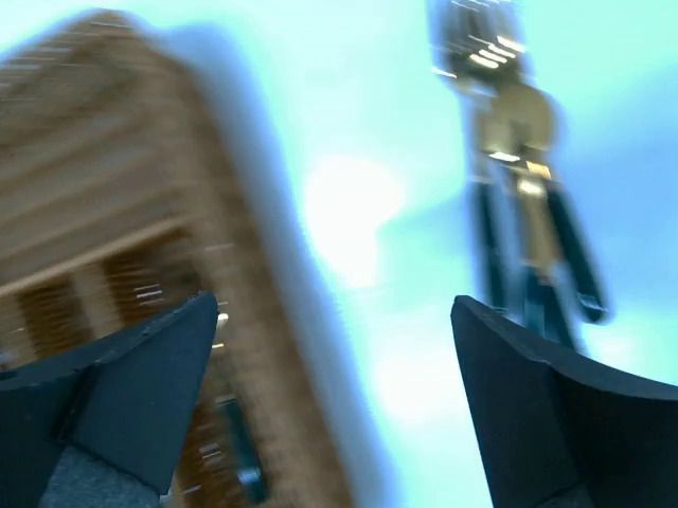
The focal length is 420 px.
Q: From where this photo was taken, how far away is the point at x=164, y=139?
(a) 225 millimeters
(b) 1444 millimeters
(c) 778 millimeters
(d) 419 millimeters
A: a
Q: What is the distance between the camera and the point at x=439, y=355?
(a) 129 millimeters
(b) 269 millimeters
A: b
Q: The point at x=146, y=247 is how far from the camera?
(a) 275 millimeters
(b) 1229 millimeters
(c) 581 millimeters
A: a
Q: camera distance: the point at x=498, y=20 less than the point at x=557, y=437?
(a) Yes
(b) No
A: b
